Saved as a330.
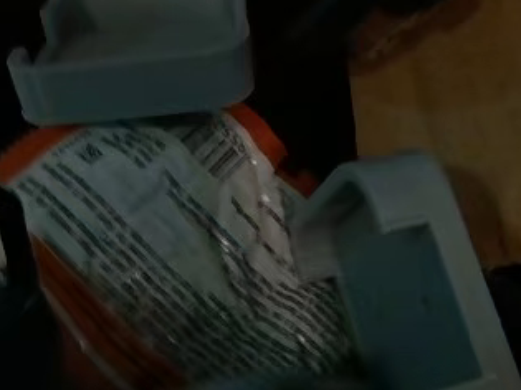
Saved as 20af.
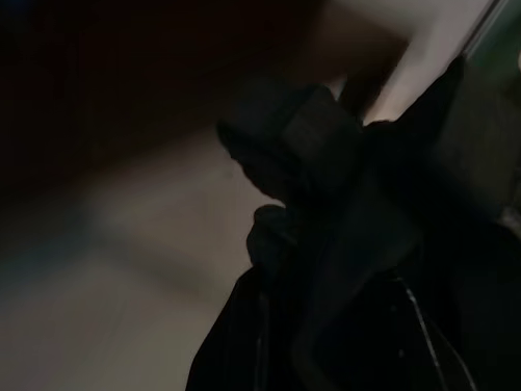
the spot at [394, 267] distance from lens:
88 mm
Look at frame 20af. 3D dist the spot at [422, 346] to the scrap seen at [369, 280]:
17 mm
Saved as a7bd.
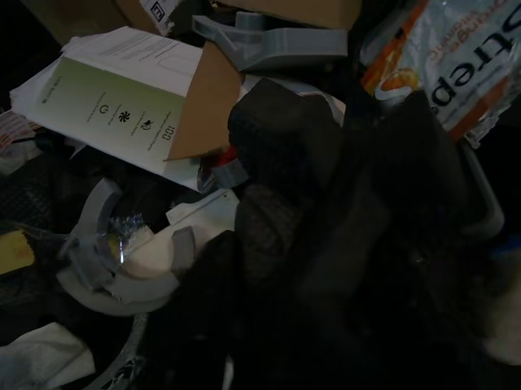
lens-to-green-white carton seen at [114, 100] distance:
197 mm
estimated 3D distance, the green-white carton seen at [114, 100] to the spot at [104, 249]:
88 mm
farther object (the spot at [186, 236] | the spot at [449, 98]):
the spot at [186, 236]
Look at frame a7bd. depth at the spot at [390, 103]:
172 mm
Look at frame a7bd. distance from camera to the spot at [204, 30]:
234 mm
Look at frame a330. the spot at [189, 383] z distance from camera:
94 mm
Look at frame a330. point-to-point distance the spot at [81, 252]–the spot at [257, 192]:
29 mm
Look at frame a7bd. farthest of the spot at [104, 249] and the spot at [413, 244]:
the spot at [104, 249]
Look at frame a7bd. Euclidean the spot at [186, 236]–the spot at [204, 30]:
150 mm
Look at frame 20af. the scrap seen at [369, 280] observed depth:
85 mm
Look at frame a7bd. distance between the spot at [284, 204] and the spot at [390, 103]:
113 mm
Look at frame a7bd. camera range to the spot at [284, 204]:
90 mm
